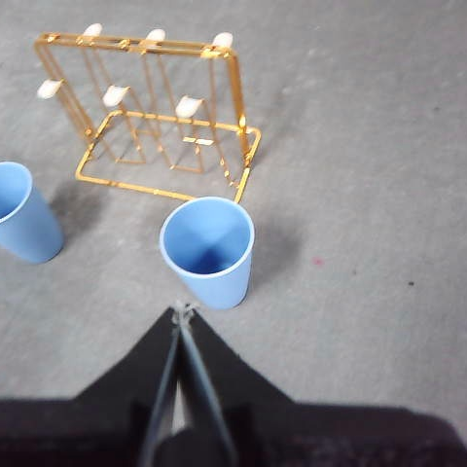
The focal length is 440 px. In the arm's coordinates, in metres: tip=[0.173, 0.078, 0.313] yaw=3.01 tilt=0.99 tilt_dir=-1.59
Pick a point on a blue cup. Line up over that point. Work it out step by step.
Blue cup: pixel (0, 203)
Spot straight below the gripper: (239, 461)
Offset right in the image ≈ -0.258 m
Offset up in the image ≈ 0.262 m
Image right, in the arm's axes = (cos(yaw), sin(yaw)) = (cos(3.01), sin(3.01)) = (-0.991, 0.131)
Image up, in the arm's axes = (-sin(yaw), cos(yaw)) = (-0.131, -0.991)
Move = offset right × image right + offset up × image up = -0.258 × (-0.991, 0.131) + 0.262 × (-0.131, -0.991) = (0.221, -0.293) m
Goal = tip + move = (0.173, 0.078) + (0.221, -0.293) = (0.394, -0.215) m
Distance to move = √(0.221² + (-0.293)²) = 0.367 m
Lined up already (within 0.02 m)? 0.367 ≥ 0.02, so no
